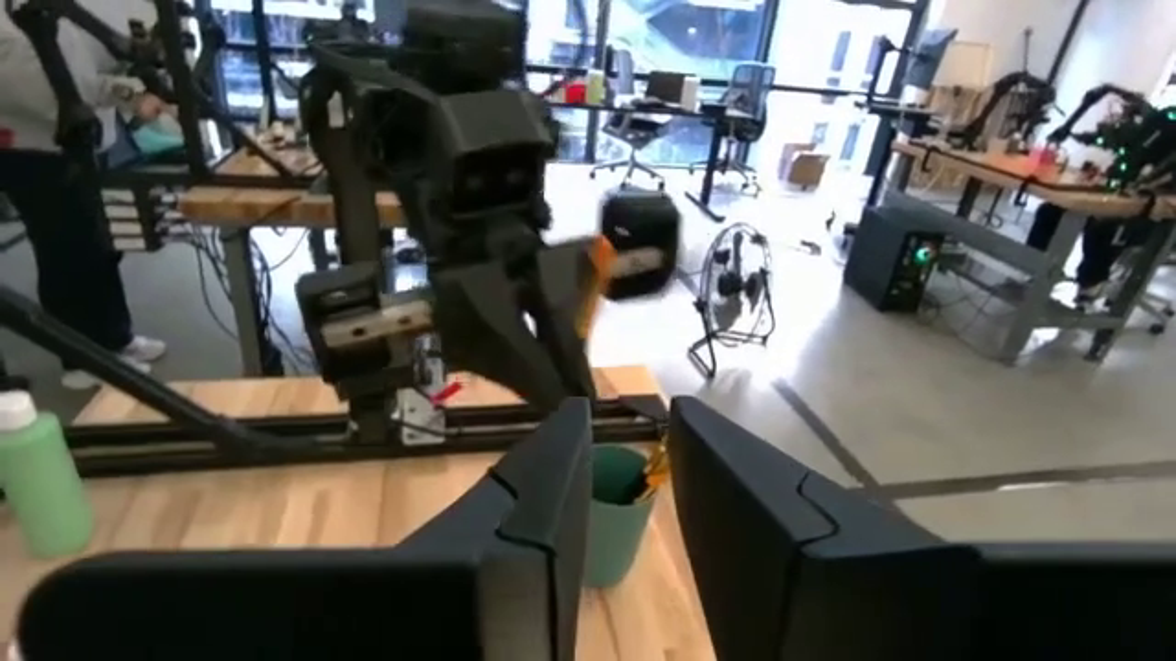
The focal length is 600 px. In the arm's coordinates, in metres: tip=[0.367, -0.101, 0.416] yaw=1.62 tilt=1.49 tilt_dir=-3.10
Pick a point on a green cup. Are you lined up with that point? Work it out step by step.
Green cup: at (618, 520)
Where the gripper would land if it went straight down: below the image
Offset right in the image ≈ 0.038 m
Offset up in the image ≈ 0.310 m
Image right, in the arm's axes = (cos(yaw), sin(yaw)) = (cos(1.62), sin(1.62)) = (-0.049, 0.999)
Image up, in the arm's axes = (-sin(yaw), cos(yaw)) = (-0.999, -0.049)
Move = offset right · image right + offset up · image up = 0.038 · (-0.049, 0.999) + 0.310 · (-0.999, -0.049) = (-0.312, 0.023) m
Goal = tip + move = (0.367, -0.101) + (-0.312, 0.023) = (0.055, -0.078) m
Length of the move = √((-0.312)² + 0.023²) = 0.313 m
Lined up (within 0.02 m)? 0.313 ≥ 0.02, so no
